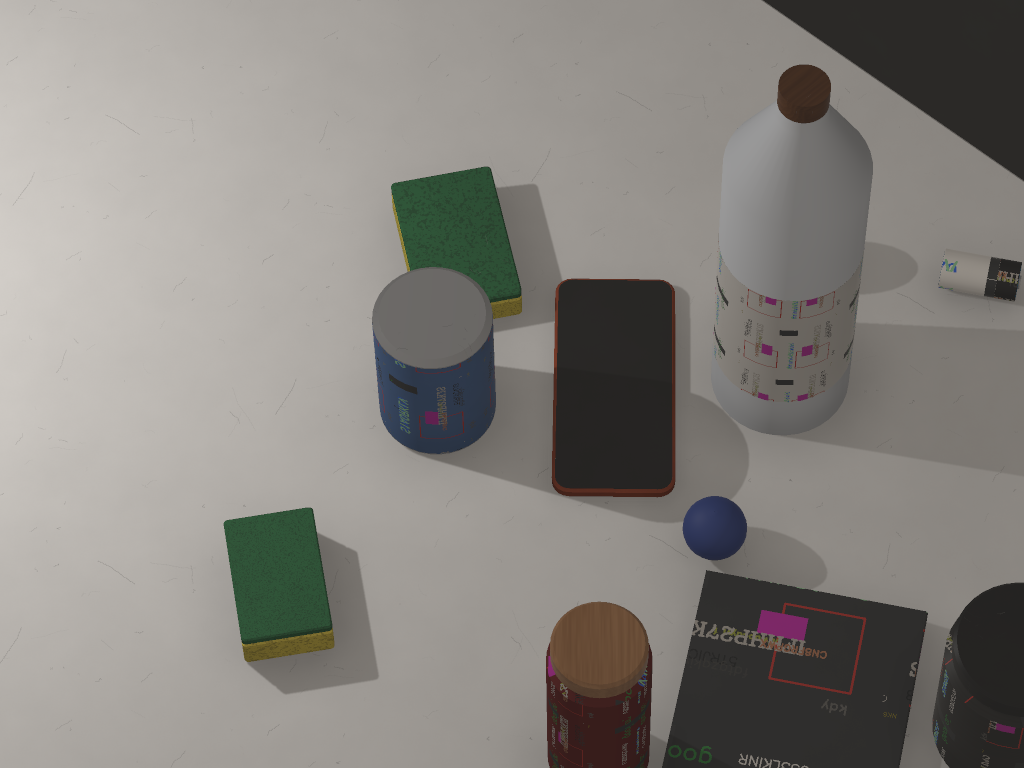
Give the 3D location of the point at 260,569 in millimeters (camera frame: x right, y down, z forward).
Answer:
(-154, 113, 2264)

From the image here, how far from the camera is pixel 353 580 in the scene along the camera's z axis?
2.29 meters

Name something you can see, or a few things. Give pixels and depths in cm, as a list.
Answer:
- sponge (459, 232): 239.7 cm
- can (435, 360): 224.8 cm

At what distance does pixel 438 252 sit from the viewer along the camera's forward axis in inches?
94.06

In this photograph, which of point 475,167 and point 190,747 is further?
point 475,167

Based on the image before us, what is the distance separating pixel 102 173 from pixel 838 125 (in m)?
0.56

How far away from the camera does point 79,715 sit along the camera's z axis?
7.369ft

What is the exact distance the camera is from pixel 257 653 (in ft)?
7.39

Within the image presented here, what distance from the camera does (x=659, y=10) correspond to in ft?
8.28

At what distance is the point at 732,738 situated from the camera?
221.6 centimetres

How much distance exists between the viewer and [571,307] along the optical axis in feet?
7.83

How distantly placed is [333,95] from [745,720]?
0.54 m

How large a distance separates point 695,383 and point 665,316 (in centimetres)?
5.0

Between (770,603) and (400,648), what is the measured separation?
228 millimetres

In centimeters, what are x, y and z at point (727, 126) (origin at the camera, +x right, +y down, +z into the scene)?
(14.4, -17.2, 247.1)

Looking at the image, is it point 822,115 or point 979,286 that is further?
point 979,286

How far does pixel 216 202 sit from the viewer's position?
2.44 metres

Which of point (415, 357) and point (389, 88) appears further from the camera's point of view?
point (389, 88)
